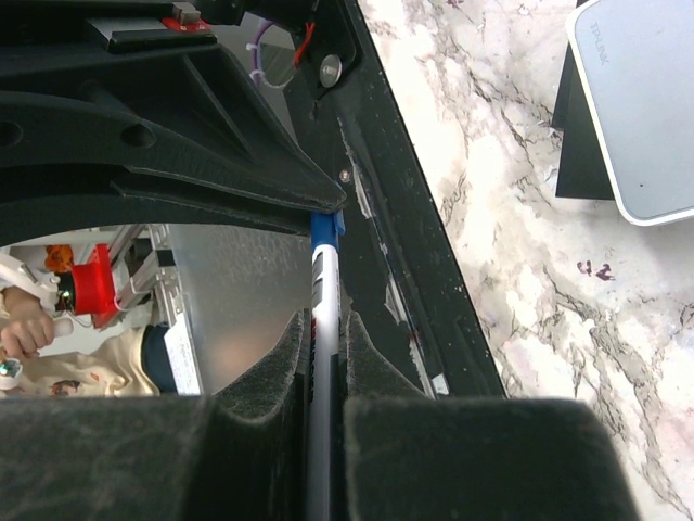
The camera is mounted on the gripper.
1. Which would the camera see as farther away: the barrel at 322,326 or pixel 434,114? Tell me briefly.
Looks like pixel 434,114.
2. Which would the camera see as farther away: pixel 308,398 or pixel 545,449? Tell me briefly.
Looks like pixel 308,398.
3. Which would the camera see as farther away: pixel 113,149 or pixel 230,152? Tell me briefly.
Looks like pixel 230,152.
